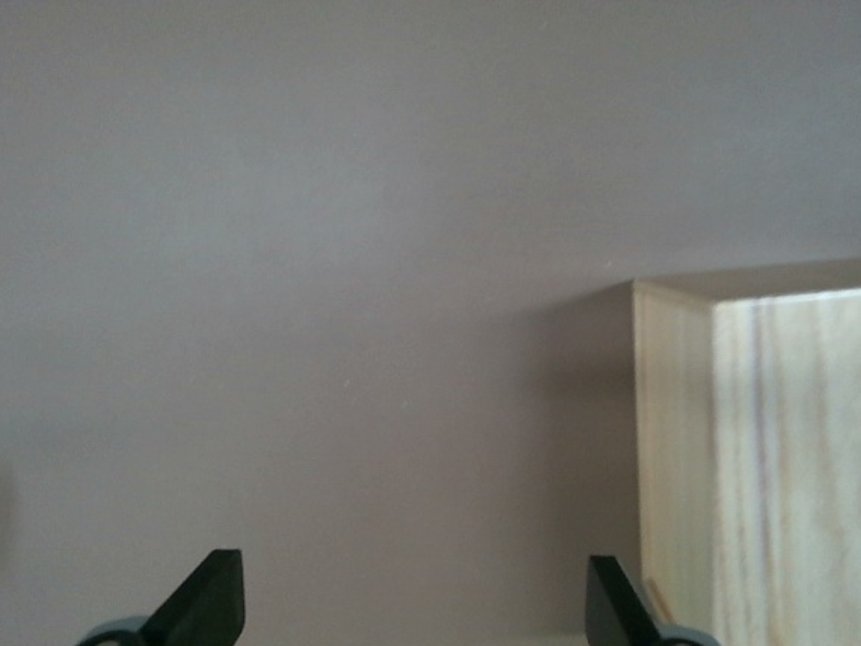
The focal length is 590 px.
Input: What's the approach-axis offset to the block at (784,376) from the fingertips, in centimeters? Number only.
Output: 24.1
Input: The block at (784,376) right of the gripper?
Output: Yes
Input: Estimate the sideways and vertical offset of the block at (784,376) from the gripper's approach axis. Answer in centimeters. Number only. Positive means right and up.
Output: [23.9, 3.6]
